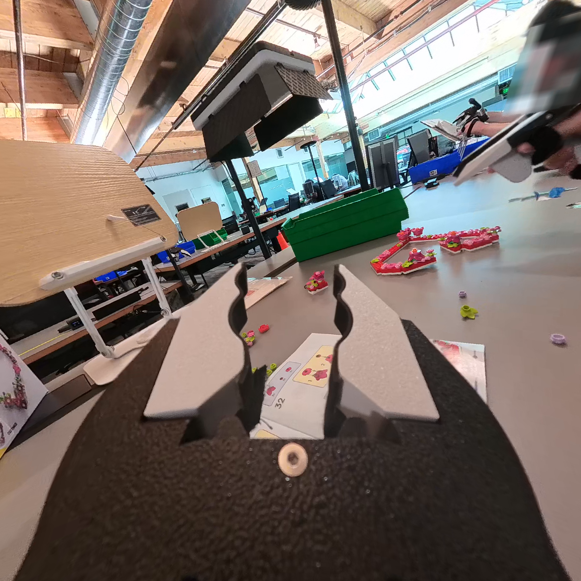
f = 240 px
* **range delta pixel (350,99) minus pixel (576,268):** 116 cm
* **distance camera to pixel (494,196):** 71 cm
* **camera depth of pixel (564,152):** 29 cm
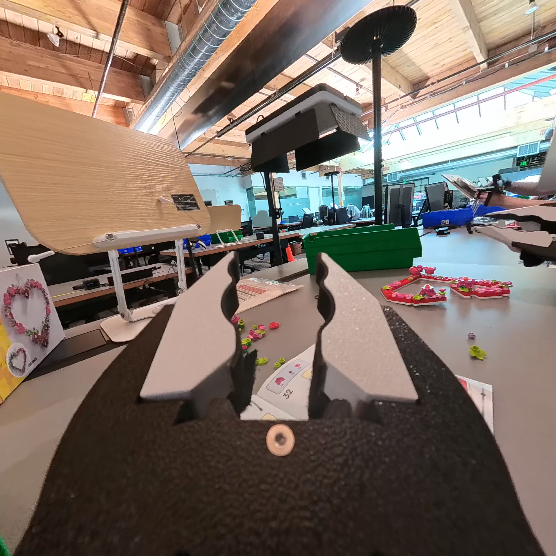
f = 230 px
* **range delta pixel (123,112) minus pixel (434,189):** 209 cm
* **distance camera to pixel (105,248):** 37 cm
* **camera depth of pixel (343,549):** 4 cm
